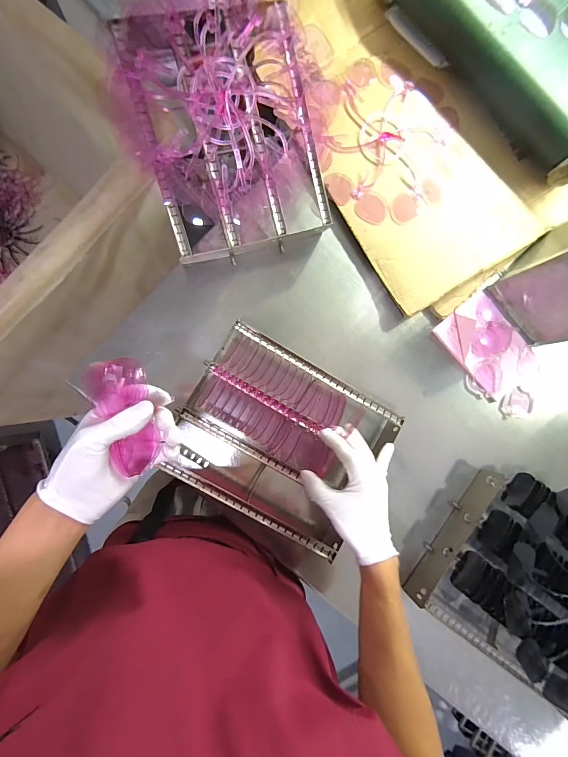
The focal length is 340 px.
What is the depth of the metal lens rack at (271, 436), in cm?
54.6
